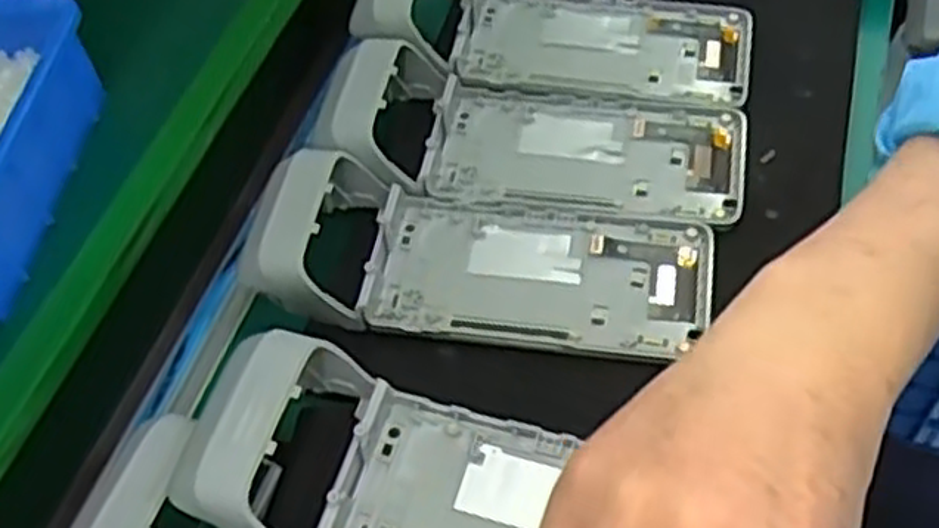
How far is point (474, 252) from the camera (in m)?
0.455
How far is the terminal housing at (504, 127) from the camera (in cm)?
52.0
